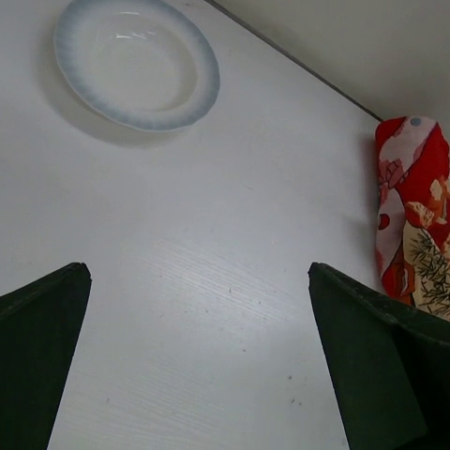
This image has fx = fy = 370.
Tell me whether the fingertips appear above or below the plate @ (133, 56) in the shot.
Below.
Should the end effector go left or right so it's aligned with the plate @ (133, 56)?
Left.
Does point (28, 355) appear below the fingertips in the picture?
Yes.
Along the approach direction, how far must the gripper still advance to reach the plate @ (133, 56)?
15.8 inches.
